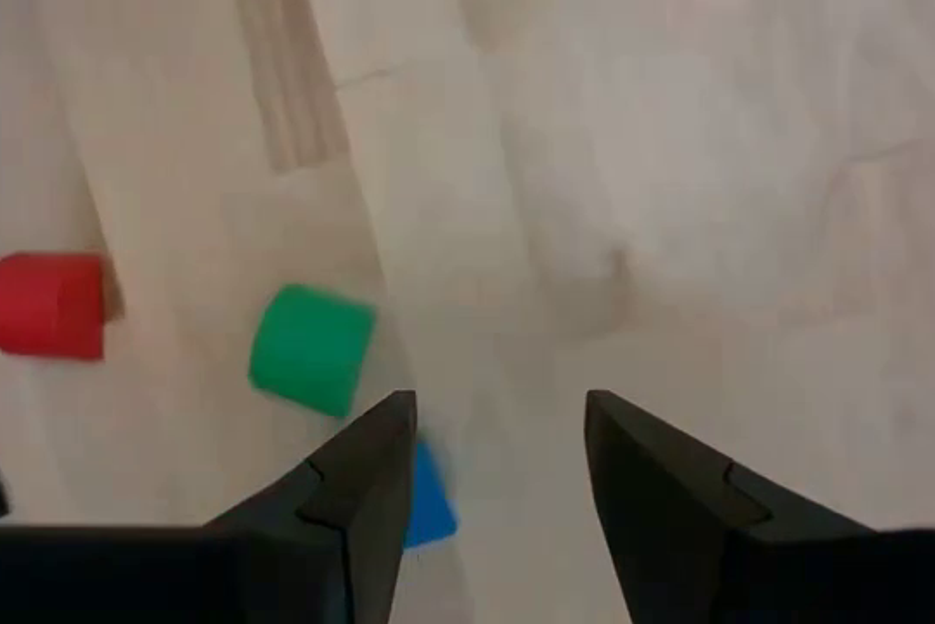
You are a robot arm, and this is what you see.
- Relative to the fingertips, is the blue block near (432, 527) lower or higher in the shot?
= Lower
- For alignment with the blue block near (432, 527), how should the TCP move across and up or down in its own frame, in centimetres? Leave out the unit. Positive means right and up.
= -1.5, -6.0
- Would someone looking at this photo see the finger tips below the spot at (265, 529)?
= No
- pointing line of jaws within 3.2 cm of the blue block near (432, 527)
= No
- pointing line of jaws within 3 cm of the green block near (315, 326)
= No
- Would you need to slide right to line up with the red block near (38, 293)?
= No
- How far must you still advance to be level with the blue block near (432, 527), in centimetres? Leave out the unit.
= 3.5
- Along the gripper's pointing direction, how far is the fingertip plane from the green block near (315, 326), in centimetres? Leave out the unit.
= 6.0
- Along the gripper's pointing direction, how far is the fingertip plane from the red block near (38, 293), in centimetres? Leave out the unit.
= 7.2
